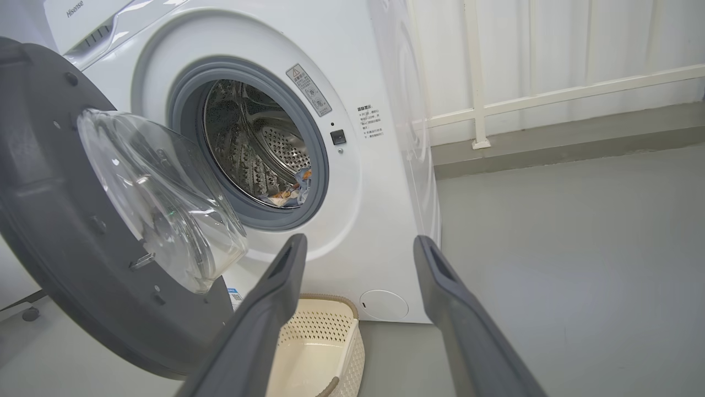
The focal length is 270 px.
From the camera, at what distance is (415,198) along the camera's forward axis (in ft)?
1.449

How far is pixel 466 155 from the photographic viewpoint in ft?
3.588

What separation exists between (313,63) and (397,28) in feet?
0.560

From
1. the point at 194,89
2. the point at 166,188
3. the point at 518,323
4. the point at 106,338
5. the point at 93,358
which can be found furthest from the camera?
the point at 93,358

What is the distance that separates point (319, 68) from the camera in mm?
360

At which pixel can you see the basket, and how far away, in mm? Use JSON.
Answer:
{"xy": [325, 342], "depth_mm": 600}

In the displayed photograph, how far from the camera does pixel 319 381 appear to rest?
1.781 feet

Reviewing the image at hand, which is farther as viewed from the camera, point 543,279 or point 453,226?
point 453,226

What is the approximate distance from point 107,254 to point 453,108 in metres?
1.143

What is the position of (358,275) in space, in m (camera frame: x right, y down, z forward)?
(0.012, 0.154, 0.535)

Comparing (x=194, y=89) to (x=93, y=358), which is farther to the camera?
(x=93, y=358)

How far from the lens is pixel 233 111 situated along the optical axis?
2.242ft

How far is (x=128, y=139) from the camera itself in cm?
25.9

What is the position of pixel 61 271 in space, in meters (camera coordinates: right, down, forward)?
(-0.197, 0.050, 0.173)

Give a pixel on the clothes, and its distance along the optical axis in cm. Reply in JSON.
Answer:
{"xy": [291, 191], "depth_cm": 64.4}

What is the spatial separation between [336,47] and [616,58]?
1.117 metres

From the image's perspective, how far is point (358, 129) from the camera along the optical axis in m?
0.388

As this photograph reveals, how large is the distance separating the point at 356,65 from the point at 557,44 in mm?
978

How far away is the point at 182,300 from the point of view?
0.264m
